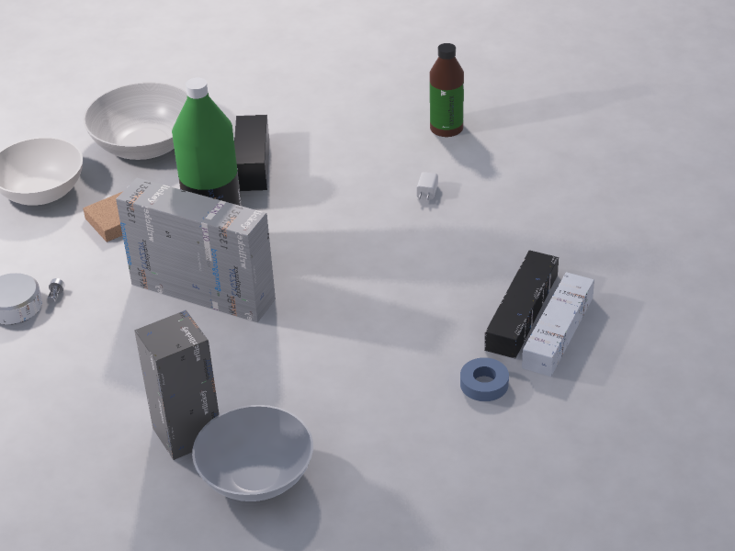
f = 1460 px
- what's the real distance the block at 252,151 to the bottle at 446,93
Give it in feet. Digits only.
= 1.1
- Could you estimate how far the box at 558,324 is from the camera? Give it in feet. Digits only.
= 6.8
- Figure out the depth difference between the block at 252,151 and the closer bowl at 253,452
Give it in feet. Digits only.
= 1.4
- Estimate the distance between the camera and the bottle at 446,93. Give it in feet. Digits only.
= 7.9
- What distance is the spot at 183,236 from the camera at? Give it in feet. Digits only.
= 6.9
